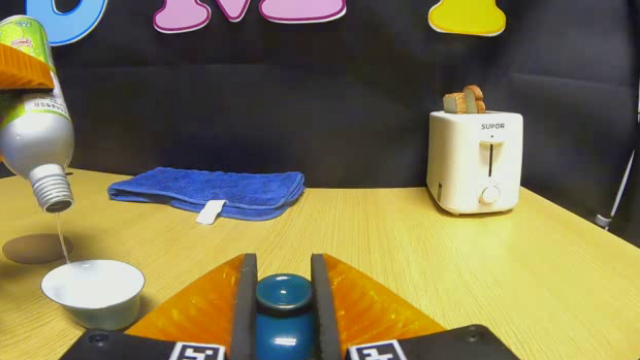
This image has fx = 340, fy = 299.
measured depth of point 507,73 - 20.6 in.
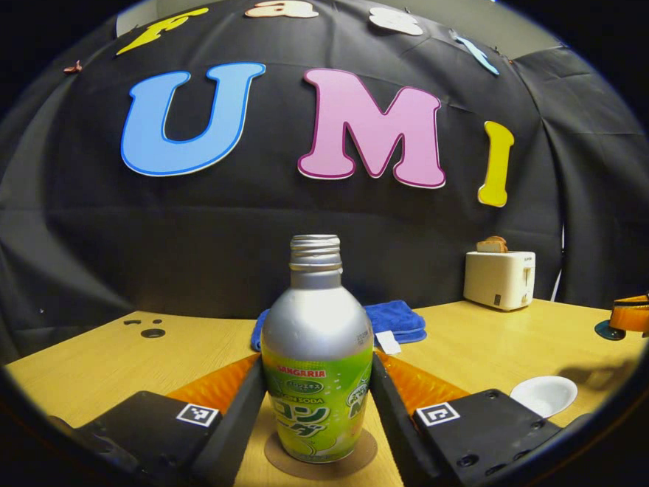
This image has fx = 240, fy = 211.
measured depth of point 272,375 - 4.2 in.
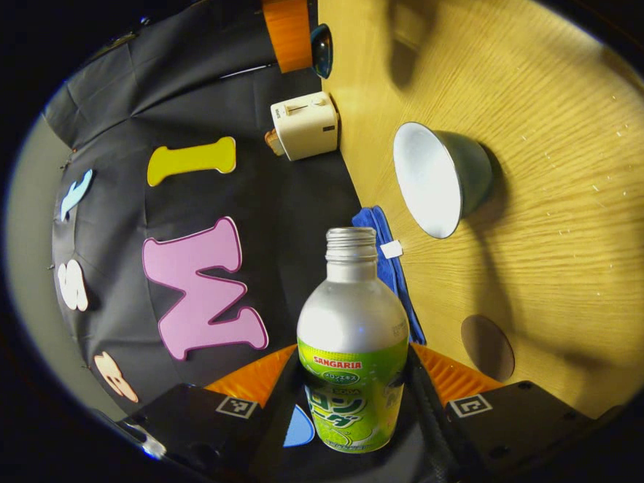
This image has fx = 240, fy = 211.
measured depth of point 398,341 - 4.1 in.
